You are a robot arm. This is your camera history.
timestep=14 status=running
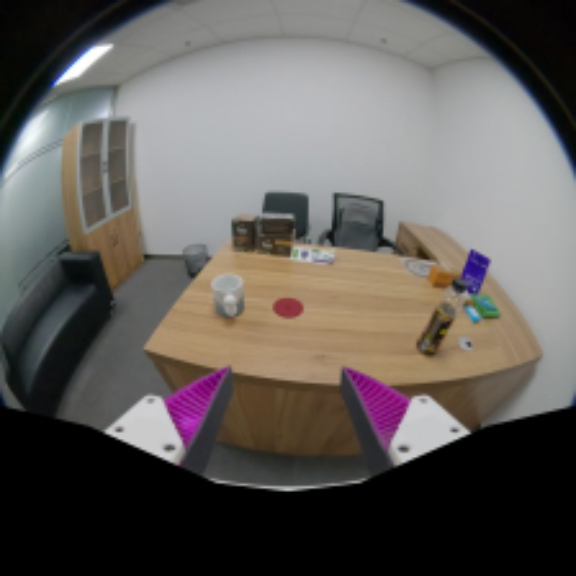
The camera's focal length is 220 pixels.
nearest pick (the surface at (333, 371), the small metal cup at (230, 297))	the surface at (333, 371)
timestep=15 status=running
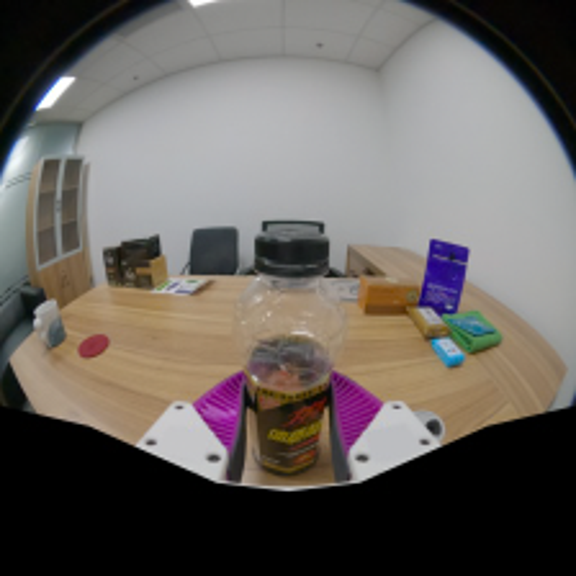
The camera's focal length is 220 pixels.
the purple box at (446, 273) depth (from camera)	19.0 inches
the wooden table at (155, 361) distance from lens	12.9 inches
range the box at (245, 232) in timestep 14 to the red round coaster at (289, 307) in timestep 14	17.1 inches
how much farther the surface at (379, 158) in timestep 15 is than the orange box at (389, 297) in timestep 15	42.7 inches
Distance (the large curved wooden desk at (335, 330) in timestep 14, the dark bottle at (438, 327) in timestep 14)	11.2 inches
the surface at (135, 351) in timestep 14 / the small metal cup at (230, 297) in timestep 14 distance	51.6 inches
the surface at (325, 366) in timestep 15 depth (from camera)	4.0 inches
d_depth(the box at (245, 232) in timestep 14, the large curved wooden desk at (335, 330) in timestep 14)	13.0 inches
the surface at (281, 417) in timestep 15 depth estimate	4.4 inches
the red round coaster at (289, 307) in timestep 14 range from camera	26.8 inches
